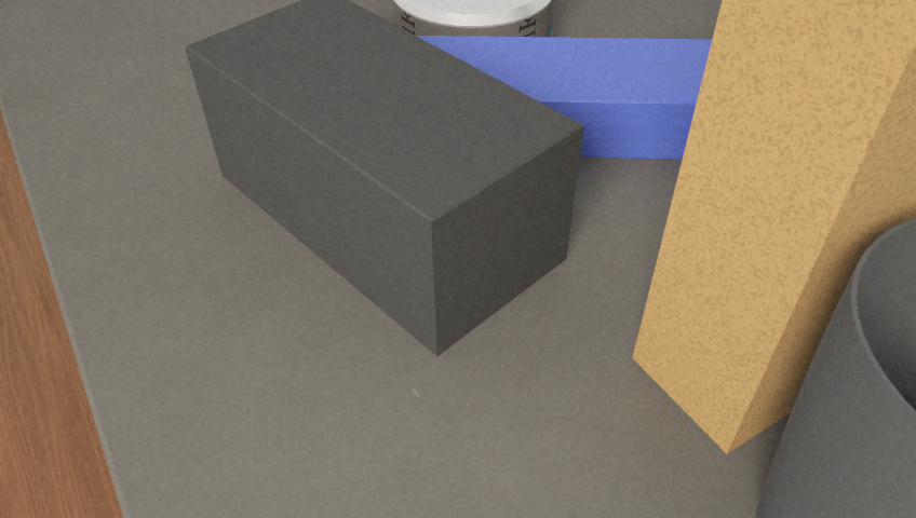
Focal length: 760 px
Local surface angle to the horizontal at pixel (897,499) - 88°
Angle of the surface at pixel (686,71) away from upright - 90°
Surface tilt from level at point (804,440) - 87°
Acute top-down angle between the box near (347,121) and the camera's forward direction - 43°
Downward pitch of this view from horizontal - 45°
